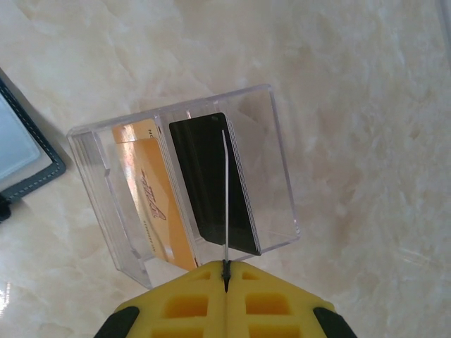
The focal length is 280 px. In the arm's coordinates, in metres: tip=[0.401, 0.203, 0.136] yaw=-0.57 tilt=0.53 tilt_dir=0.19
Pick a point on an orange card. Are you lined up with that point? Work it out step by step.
Orange card: pixel (151, 204)
Spot straight below the gripper: (178, 223)
Error right in the picture ~ -0.010 m
Error up in the picture ~ 0.007 m
Picture right, in the arm's axes = (cos(yaw), sin(yaw)) = (cos(-0.57), sin(-0.57)) = (0.842, -0.540)
Picture up, in the arm's axes = (-sin(yaw), cos(yaw)) = (0.540, 0.842)
Move = error right * picture right + error up * picture up = -0.010 * (0.842, -0.540) + 0.007 * (0.540, 0.842) = (-0.005, 0.011) m
Goal = tip + move = (0.401, 0.203) + (-0.005, 0.011) = (0.396, 0.214) m
Length of the move = sqrt((-0.005)**2 + 0.011**2) = 0.012 m
Lined up (within 0.02 m)? 0.012 < 0.02, so yes
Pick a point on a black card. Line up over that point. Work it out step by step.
Black card: pixel (212, 183)
Spot straight below the gripper: (178, 223)
Error right in the picture ~ 0.022 m
Error up in the picture ~ 0.021 m
Picture right, in the arm's axes = (cos(yaw), sin(yaw)) = (cos(-0.57), sin(-0.57)) = (0.842, -0.540)
Picture up, in the arm's axes = (-sin(yaw), cos(yaw)) = (0.540, 0.842)
Move = error right * picture right + error up * picture up = 0.022 * (0.842, -0.540) + 0.021 * (0.540, 0.842) = (0.030, 0.006) m
Goal = tip + move = (0.401, 0.203) + (0.030, 0.006) = (0.431, 0.209) m
Length of the move = sqrt(0.030**2 + 0.006**2) = 0.031 m
Already lined up (within 0.02 m)? 0.031 >= 0.02, so no
